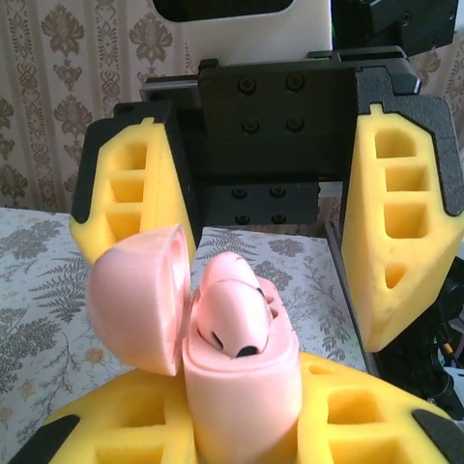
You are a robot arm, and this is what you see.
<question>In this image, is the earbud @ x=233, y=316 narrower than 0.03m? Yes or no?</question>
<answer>Yes.</answer>
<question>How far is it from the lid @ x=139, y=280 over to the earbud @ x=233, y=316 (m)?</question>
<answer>~0.016m</answer>
